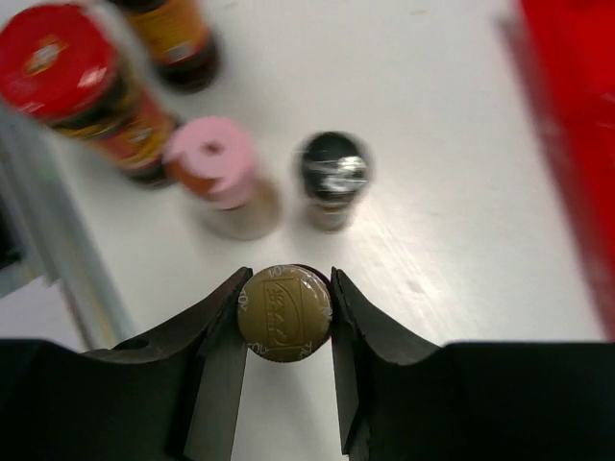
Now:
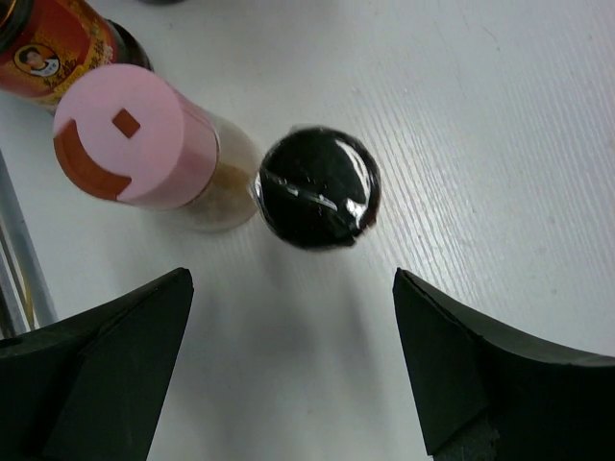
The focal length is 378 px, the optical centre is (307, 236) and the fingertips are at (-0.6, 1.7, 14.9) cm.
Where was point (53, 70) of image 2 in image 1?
[140, 138]
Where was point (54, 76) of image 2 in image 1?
[139, 143]
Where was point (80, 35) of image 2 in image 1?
[156, 114]
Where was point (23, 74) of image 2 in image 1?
[122, 142]
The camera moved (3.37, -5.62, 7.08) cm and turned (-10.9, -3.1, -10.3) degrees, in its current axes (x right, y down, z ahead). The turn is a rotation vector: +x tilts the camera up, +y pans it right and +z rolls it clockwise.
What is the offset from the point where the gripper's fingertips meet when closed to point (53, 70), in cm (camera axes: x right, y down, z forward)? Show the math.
Same point in image 1: (140, 138)
Lens distortion: small
With the camera's turn undone = (140, 138) rotated by (10.9, 3.1, 10.3) degrees = (180, 31)
Parallax in x = 180 - 53 = 127 px
Pixels from centre = 180 - 307 = -127 px
Depth = (focal length · move right - pixels from centre · move ahead) / parallax = (378 · 3.37 - (-127) · 7.08) / 127 = (1273.86 - (-899.16)) / 127 = 2173.02 / 127 = 17.1 cm
Right of the camera ≈ -11.7 cm
Down from the camera ≈ -7.6 cm
Offset = (right, down, depth) - fingertips = (-11.7, -7.6, 17.1) - (-0.6, 1.7, 14.9) = (-11.1, -9.3, 2.2) cm
Would closing now pinch that exact spot? no
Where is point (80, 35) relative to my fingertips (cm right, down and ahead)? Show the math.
Same point in image 1: (156, 114)
Lens distortion: small
With the camera's turn undone = (156, 114) rotated by (10.9, 3.1, 10.3) degrees = (199, 6)
Parallax in x = 199 - 80 = 119 px
Pixels from centre = 199 - 307 = -108 px
Depth = (focal length · move right - pixels from centre · move ahead) / parallax = (378 · 3.37 - (-108) · 7.08) / 119 = (1273.86 - (-764.64)) / 119 = 2038.5 / 119 = 17.1 cm
Right of the camera ≈ -10.5 cm
Down from the camera ≈ -9.3 cm
Offset = (right, down, depth) - fingertips = (-10.5, -9.3, 17.1) - (-0.6, 1.7, 14.9) = (-9.9, -11.0, 2.2) cm
Would closing now pinch that exact spot? no
